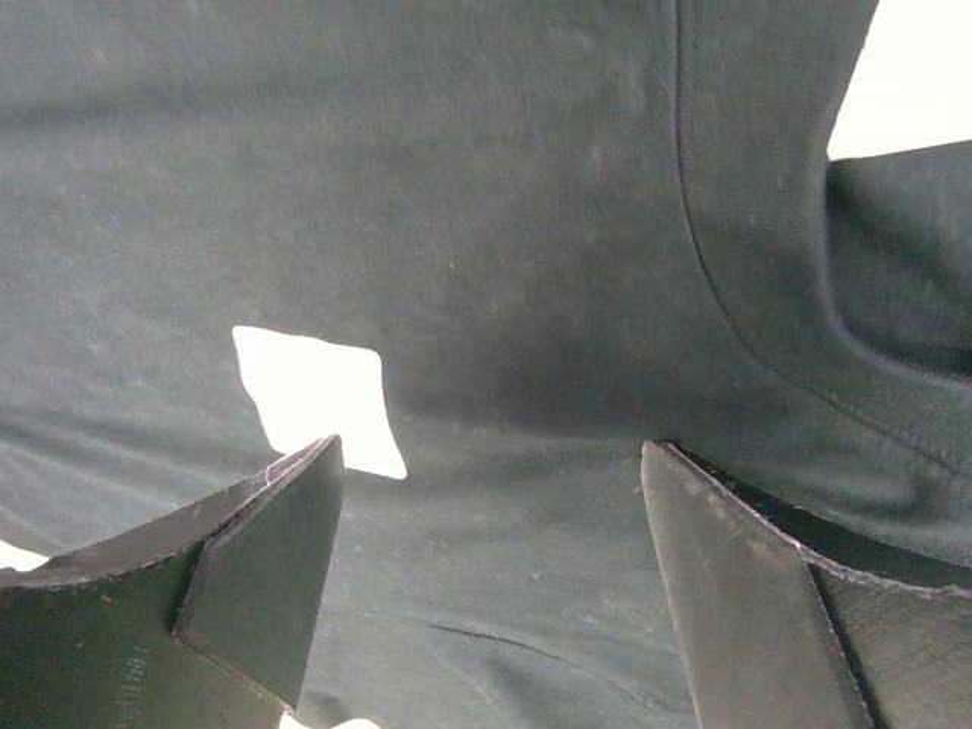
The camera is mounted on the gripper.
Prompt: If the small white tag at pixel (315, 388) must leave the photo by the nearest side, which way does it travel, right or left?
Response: Left.

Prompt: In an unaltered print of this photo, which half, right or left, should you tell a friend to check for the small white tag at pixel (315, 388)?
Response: Left.

